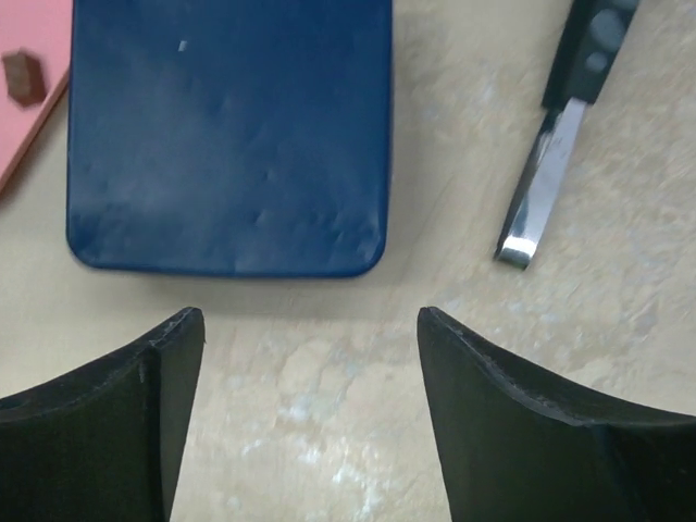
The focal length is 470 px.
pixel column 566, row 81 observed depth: 295 millimetres
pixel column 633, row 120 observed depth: 330 millimetres
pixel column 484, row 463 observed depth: 94 millimetres
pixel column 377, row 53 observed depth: 259 millimetres
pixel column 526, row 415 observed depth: 76 millimetres
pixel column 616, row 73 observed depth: 332 millimetres
